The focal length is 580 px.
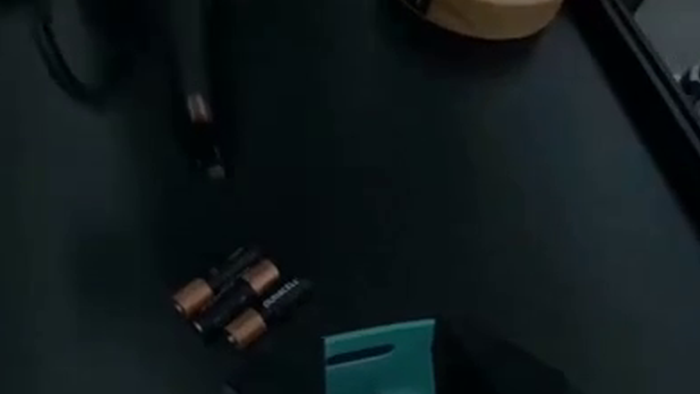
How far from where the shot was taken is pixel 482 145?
1.241ft

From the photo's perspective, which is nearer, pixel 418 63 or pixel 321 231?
pixel 321 231

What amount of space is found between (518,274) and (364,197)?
96 mm

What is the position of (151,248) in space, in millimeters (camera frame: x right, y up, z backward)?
(-104, -27, -297)

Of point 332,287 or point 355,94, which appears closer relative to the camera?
point 332,287

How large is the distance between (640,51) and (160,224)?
353 millimetres

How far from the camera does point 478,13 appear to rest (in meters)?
0.416

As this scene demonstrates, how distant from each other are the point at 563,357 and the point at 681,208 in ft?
0.471

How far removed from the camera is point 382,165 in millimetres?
354

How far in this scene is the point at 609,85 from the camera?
1.419 feet

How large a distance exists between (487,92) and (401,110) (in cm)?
6.6

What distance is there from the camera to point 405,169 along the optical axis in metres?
0.356

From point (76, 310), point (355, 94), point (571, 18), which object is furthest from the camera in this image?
point (571, 18)

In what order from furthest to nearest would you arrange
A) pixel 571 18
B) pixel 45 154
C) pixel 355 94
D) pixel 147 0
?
pixel 571 18
pixel 355 94
pixel 45 154
pixel 147 0

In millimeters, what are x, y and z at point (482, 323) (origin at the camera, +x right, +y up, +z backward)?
(69, -67, -309)

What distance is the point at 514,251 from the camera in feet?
1.110

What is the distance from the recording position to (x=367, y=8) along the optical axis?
16.96 inches

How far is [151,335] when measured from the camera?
271 millimetres

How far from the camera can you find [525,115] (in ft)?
1.311

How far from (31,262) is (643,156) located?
37.7cm

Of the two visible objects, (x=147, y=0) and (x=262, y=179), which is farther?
(x=262, y=179)

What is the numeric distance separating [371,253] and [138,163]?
0.140m

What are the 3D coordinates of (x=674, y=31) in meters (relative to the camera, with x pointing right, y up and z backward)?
(0.996, 0.508, -1.896)
